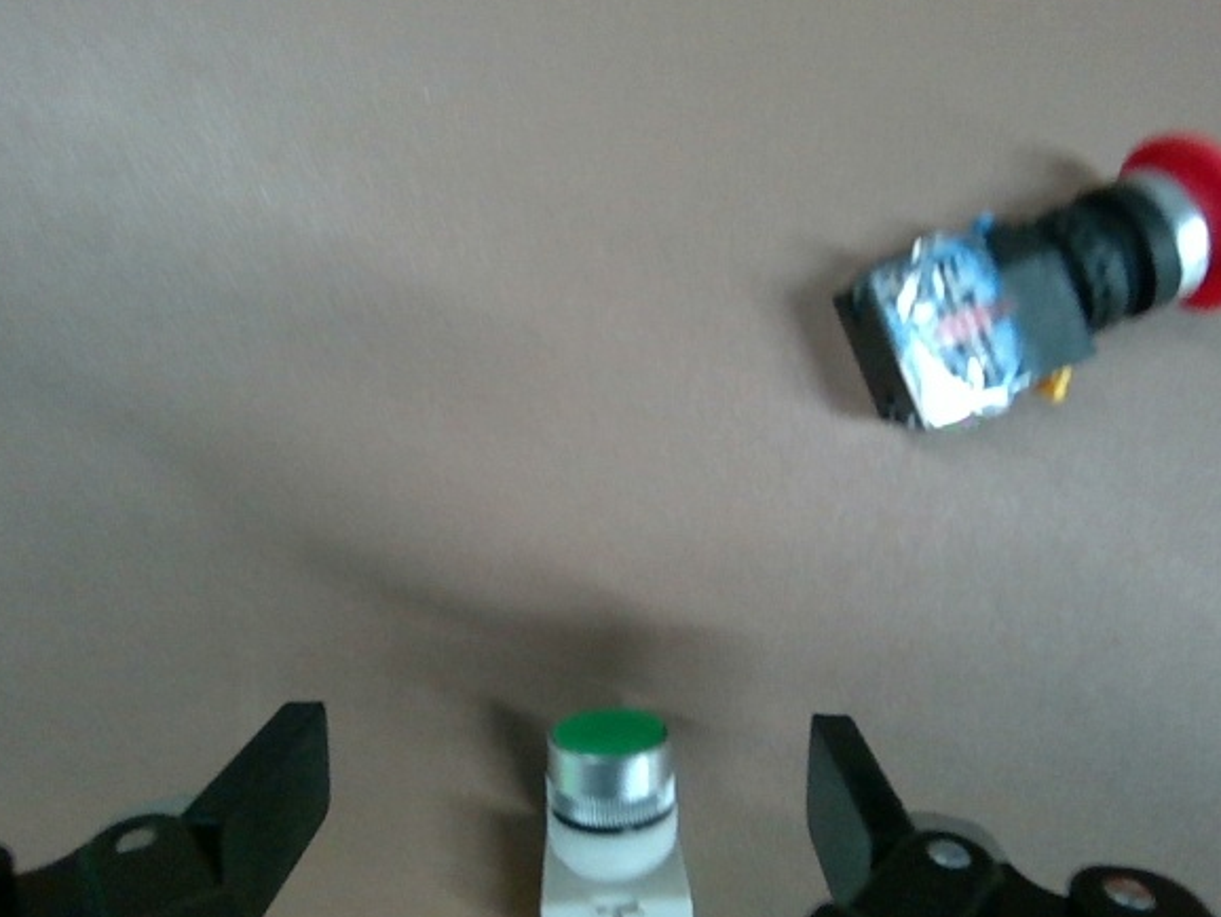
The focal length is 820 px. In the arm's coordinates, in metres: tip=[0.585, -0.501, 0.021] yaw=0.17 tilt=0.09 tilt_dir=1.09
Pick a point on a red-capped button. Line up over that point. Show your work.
Red-capped button: pixel (1048, 322)
Spot straight below the gripper: (570, 760)
Offset right in the image ≈ 0.099 m
Offset up in the image ≈ 0.086 m
Image right, in the arm's axes = (cos(yaw), sin(yaw)) = (cos(0.17), sin(0.17)) = (0.986, 0.169)
Image up, in the arm's axes = (-sin(yaw), cos(yaw)) = (-0.169, 0.986)
Move = offset right × image right + offset up × image up = 0.099 × (0.986, 0.169) + 0.086 × (-0.169, 0.986) = (0.083, 0.102) m
New position = tip + move = (0.585, -0.501) + (0.083, 0.102) = (0.668, -0.399) m
Length of the move = √(0.083² + 0.102²) = 0.132 m
Lined up to begin with (within 0.02 m)? 0.132 ≥ 0.02, so no
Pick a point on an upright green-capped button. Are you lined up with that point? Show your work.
Upright green-capped button: pixel (609, 814)
Spot straight below the gripper: (570, 760)
Offset right in the image ≈ 0.008 m
Offset up in the image ≈ -0.009 m
Image right, in the arm's axes = (cos(yaw), sin(yaw)) = (cos(0.17), sin(0.17)) = (0.986, 0.169)
Image up, in the arm's axes = (-sin(yaw), cos(yaw)) = (-0.169, 0.986)
Move = offset right × image right + offset up × image up = 0.008 × (0.986, 0.169) + (-0.009) × (-0.169, 0.986) = (0.009, -0.008) m
New position = tip + move = (0.585, -0.501) + (0.009, -0.008) = (0.594, -0.509) m
Length of the move = √(0.009² + (-0.008)²) = 0.012 m
Lined up (within 0.02 m)? 0.012 < 0.02, so yes
